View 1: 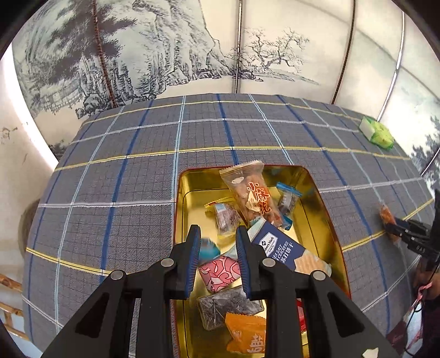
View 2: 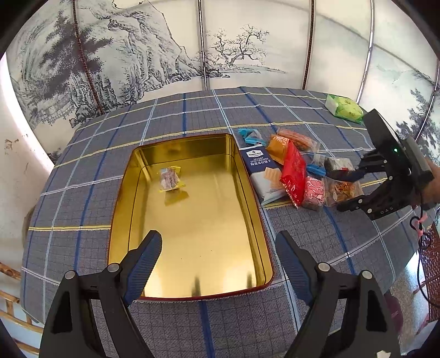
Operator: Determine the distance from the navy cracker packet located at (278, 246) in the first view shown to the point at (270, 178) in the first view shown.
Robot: 10.3 cm
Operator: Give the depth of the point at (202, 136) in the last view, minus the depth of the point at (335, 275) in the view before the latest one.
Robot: 13.1 cm
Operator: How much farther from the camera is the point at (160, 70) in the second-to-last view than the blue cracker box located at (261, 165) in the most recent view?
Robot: 20.1 cm
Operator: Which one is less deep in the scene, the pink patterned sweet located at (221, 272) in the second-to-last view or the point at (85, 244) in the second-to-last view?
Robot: the pink patterned sweet located at (221, 272) in the second-to-last view
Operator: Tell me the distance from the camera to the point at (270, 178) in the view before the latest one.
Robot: 23.3 cm
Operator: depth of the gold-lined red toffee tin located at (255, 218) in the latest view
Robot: 19.1 cm
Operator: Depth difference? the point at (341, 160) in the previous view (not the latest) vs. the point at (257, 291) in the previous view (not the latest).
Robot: 24.5 cm
